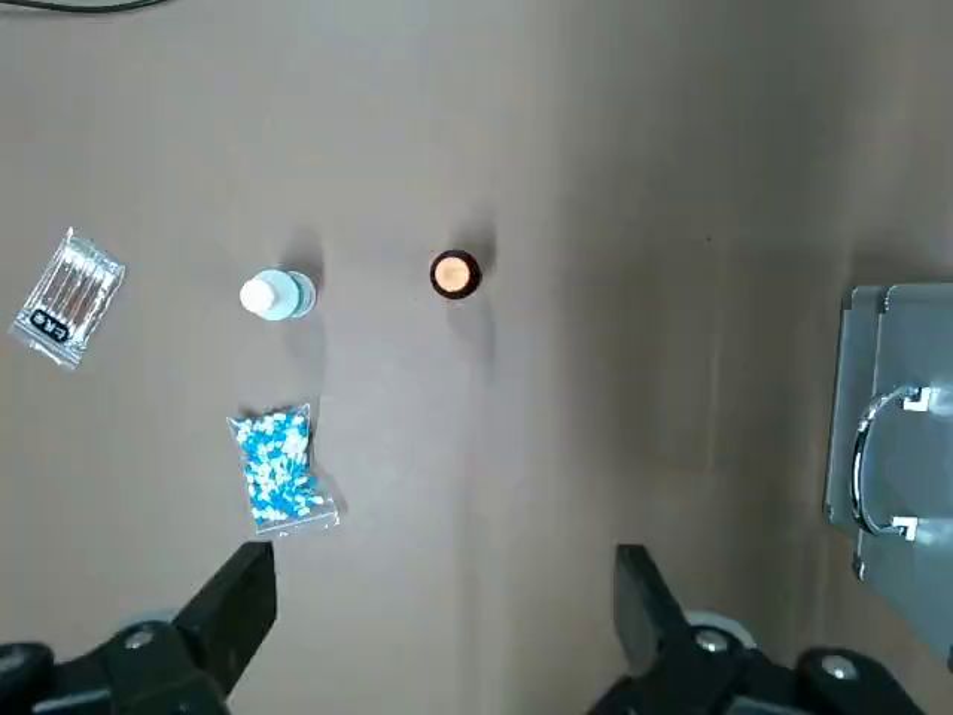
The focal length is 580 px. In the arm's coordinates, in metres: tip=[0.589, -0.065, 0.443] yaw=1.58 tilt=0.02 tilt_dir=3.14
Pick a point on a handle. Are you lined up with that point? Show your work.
Handle: at (912, 398)
Spot straight below the gripper: (478, 367)
Offset right in the image ≈ 0.316 m
Offset up in the image ≈ -0.003 m
Image right, in the arm's axes = (cos(yaw), sin(yaw)) = (cos(1.58), sin(1.58)) = (-0.009, 1.000)
Image up, in the arm's axes = (-sin(yaw), cos(yaw)) = (-1.000, -0.009)
Move = offset right × image right + offset up × image up = 0.316 × (-0.009, 1.000) + (-0.003) × (-1.000, -0.009) = (0.000, 0.316) m
Target = tip + move = (0.589, -0.065) + (0.000, 0.316) = (0.589, 0.251) m
Length of the move = √(0.000² + 0.316²) = 0.316 m
Lined up (within 0.02 m)? 0.316 ≥ 0.02, so no
